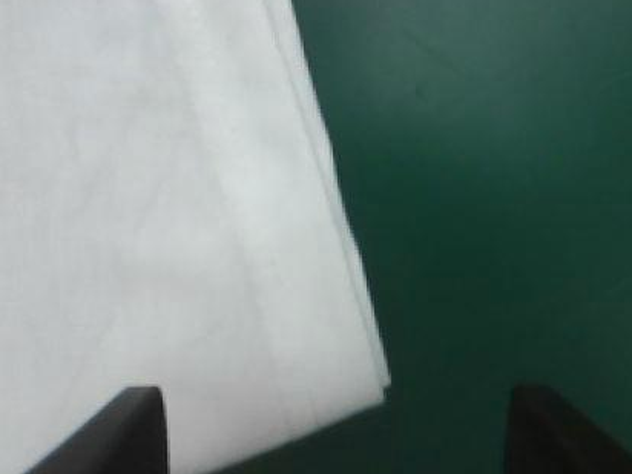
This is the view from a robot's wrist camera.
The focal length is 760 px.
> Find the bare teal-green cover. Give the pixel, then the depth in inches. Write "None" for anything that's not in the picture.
589,138, 6.6 inches
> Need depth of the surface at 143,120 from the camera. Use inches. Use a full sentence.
The surface at 143,120 lies at roughly 6.4 inches from the camera.
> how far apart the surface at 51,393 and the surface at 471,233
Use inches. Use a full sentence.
The direct distance between the surface at 51,393 and the surface at 471,233 works out to 4.1 inches.
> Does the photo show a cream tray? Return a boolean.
false
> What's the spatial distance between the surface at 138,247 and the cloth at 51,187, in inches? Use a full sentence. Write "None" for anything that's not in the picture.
Measured point to point, the surface at 138,247 and the cloth at 51,187 are 0.9 inches apart.
